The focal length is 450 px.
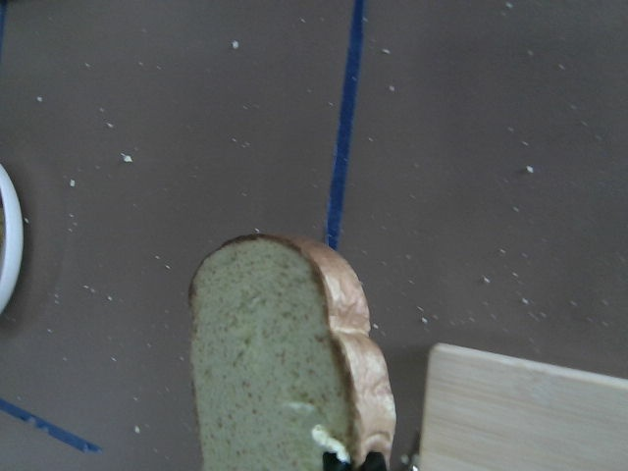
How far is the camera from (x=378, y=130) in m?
0.278

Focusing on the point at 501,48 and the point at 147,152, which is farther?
the point at 147,152

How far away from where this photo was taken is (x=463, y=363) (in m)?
0.235

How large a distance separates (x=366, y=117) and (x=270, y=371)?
7.27 inches

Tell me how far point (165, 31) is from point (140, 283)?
0.200 metres

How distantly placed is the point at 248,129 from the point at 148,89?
106 millimetres

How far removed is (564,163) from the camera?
23.4cm

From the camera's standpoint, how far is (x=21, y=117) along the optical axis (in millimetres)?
436

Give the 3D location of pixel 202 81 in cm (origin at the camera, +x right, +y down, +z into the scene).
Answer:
(-8.4, -11.4, 34.0)

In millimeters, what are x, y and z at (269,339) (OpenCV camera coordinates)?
(-15, 34, 147)

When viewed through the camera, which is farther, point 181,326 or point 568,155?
point 181,326

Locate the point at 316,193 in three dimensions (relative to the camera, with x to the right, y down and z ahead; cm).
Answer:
(0.1, -2.6, 29.4)

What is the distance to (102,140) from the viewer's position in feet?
1.261

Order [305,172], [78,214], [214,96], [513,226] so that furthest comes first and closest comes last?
[78,214], [214,96], [305,172], [513,226]

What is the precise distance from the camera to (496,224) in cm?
24.6

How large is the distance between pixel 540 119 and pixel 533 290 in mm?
91

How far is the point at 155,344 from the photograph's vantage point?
0.349 meters

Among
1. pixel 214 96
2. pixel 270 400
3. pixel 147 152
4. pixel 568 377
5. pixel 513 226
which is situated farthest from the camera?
pixel 147 152

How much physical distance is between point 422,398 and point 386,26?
224 millimetres

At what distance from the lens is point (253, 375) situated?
150 mm

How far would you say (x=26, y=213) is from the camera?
42.6cm

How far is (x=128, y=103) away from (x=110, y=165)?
0.053 metres

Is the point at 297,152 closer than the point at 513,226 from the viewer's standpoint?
No
